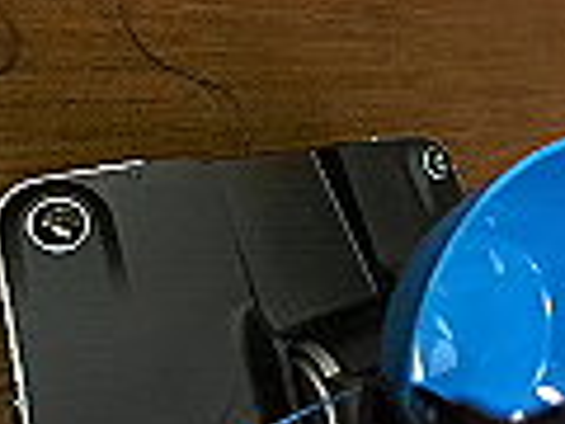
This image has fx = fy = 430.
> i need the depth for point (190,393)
~441 mm
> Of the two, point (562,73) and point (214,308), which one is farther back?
point (562,73)
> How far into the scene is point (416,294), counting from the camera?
~143 mm
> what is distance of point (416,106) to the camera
~1002 mm
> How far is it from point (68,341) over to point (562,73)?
~1425 mm
